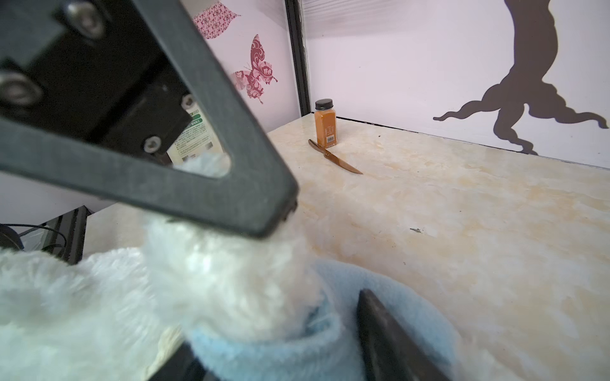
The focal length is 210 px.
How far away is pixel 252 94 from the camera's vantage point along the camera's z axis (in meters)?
0.716

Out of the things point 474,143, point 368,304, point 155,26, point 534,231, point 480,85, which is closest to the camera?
point 155,26

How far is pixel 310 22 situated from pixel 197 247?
2.695ft

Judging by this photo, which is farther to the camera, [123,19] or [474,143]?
[474,143]

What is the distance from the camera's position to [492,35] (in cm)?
40.8

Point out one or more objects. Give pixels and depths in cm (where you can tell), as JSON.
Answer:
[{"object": "teddy bear", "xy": [214, 274]}, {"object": "spice jar", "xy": [326, 122], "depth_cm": 52.0}]

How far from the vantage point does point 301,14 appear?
27.71 inches

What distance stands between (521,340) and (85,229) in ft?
2.274

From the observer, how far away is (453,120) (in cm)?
50.3

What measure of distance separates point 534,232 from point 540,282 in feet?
0.250

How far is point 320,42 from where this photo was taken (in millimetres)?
700

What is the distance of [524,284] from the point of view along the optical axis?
225 mm

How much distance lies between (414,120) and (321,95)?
34.1cm

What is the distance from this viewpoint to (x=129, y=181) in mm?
47

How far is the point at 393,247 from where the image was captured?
0.943 feet

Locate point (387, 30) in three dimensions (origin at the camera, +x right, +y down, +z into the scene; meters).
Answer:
(0.230, -0.354, 0.538)

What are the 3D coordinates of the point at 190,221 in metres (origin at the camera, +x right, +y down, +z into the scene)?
(-0.023, 0.009, 0.048)

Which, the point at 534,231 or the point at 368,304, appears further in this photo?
the point at 534,231
